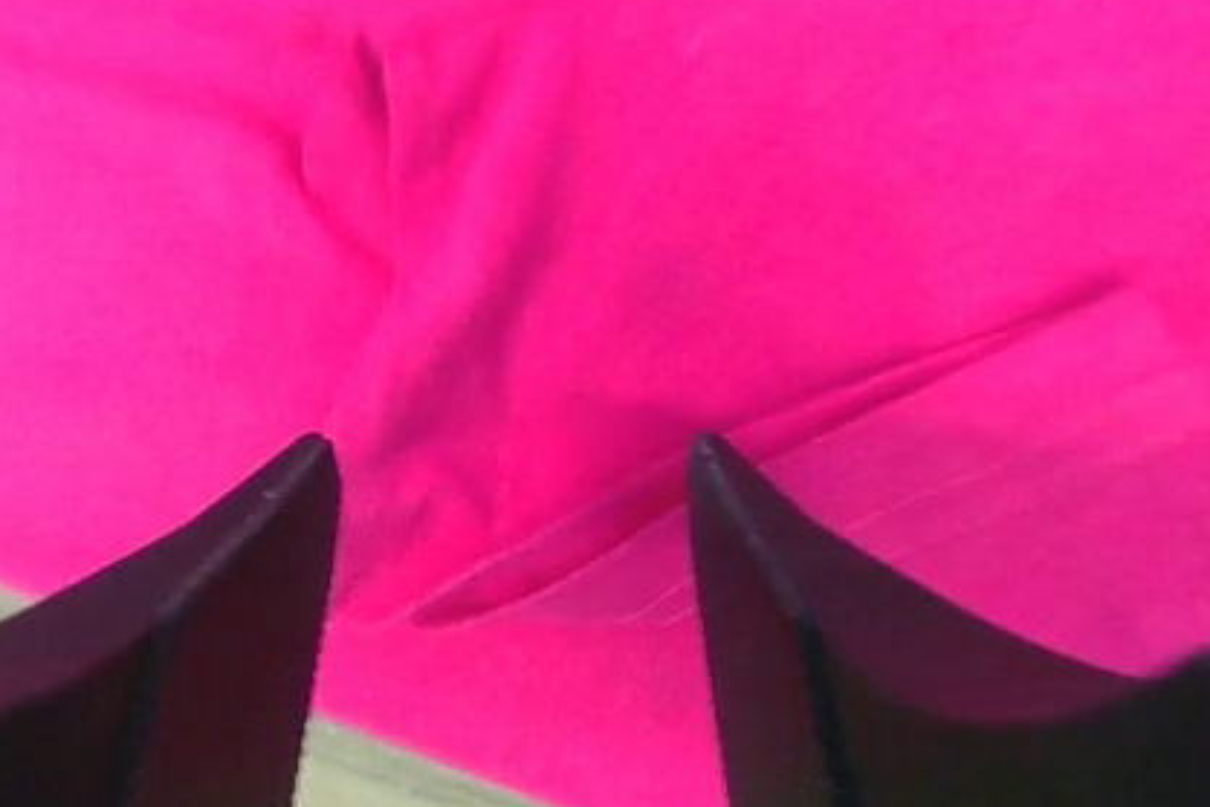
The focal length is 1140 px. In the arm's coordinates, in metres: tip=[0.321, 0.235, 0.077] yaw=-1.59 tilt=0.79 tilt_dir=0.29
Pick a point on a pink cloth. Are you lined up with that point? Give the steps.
Pink cloth: pixel (516, 53)
Going straight down, the gripper lands at: (614, 384)
Error right in the image ≈ -0.016 m
Error up in the image ≈ 0.059 m
Image right, in the arm's axes = (cos(yaw), sin(yaw)) = (cos(-1.59), sin(-1.59)) = (-0.019, -1.000)
Image up, in the arm's axes = (-sin(yaw), cos(yaw)) = (1.000, -0.019)
Move = error right × image right + error up × image up = -0.016 × (-0.019, -1.000) + 0.059 × (1.000, -0.019) = (0.059, 0.015) m
Goal = tip + move = (0.321, 0.235) + (0.059, 0.015) = (0.380, 0.250) m
Distance to move = √(0.059² + 0.015²) = 0.061 m
Lined up (within 0.02 m)? 0.061 ≥ 0.02, so no
